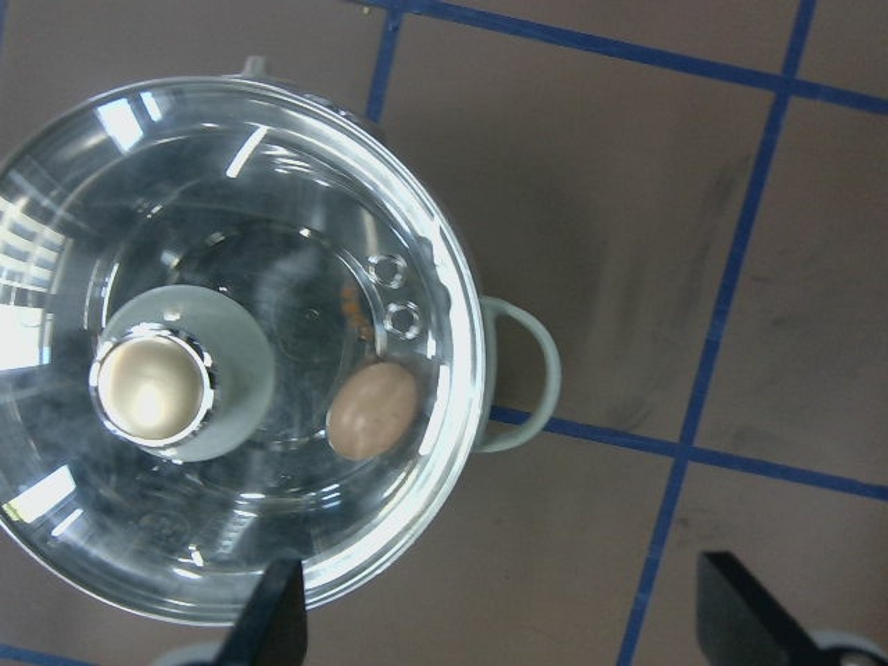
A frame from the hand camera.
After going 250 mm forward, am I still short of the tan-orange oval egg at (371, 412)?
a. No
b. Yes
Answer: a
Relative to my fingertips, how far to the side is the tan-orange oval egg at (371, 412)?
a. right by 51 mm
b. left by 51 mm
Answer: b
